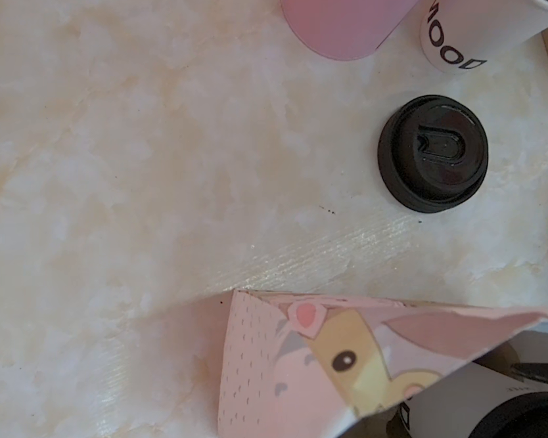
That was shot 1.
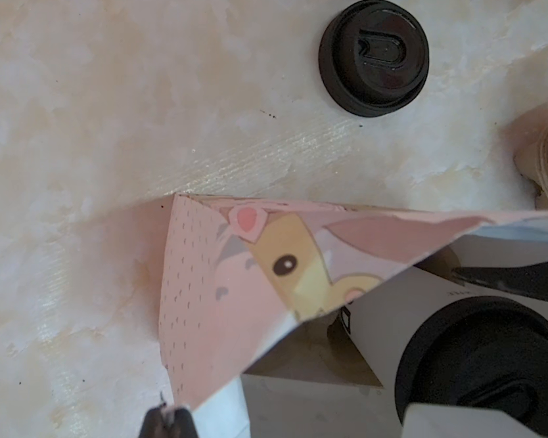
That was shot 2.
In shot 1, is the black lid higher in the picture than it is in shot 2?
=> No.
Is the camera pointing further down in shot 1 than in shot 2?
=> No.
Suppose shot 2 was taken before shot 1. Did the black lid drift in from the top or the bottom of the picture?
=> The top.
